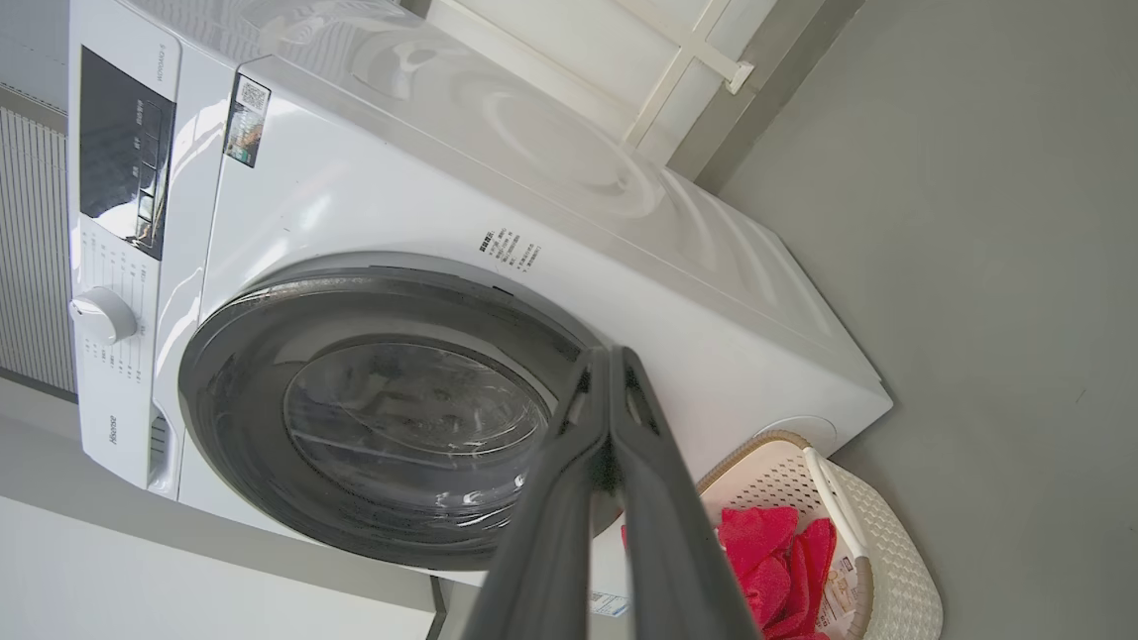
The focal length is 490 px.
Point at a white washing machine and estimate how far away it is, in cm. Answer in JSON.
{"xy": [370, 235], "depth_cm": 41.6}
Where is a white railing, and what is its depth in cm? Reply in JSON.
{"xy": [683, 34], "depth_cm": 112.7}
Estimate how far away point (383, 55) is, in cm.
51.6
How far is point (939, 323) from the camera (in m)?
0.561
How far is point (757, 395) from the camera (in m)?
0.515
